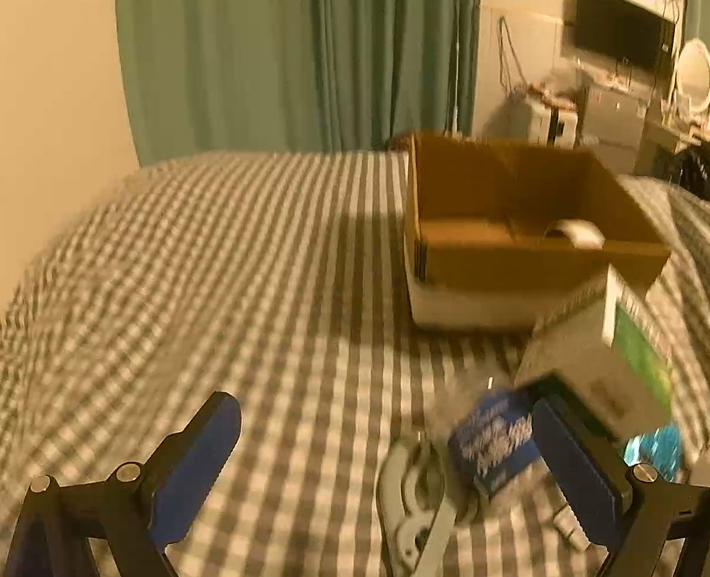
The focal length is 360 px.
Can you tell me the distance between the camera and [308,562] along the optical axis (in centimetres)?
15.6

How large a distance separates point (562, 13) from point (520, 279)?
2.207 m

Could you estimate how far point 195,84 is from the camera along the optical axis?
819 millimetres

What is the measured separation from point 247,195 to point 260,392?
306 mm

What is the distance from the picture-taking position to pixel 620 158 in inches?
57.64

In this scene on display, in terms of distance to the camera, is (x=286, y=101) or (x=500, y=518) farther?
(x=286, y=101)

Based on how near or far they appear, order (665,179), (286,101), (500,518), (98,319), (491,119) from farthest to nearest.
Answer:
(491,119)
(286,101)
(665,179)
(98,319)
(500,518)

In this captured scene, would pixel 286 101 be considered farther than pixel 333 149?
No

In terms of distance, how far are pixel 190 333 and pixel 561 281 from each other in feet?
0.985

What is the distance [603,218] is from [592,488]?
13.73 inches

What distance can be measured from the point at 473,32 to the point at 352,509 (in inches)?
87.67

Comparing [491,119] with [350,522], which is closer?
[350,522]

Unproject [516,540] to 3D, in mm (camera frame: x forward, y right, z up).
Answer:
(160, 92, -150)

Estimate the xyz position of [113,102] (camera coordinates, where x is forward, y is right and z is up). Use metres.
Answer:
(0.498, -0.458, 0.344)

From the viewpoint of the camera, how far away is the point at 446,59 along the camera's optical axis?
1.769 meters

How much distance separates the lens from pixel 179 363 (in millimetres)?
263

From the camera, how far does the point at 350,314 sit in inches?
12.01

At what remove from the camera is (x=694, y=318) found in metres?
0.255

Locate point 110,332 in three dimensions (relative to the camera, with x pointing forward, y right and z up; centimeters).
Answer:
(26.9, -22.0, -3.8)

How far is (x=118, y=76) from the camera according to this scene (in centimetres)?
49.5

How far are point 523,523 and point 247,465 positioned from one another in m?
0.175

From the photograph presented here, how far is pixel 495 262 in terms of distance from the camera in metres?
0.227

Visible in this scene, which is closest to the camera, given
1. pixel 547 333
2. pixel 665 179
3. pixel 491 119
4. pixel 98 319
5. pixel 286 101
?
pixel 547 333
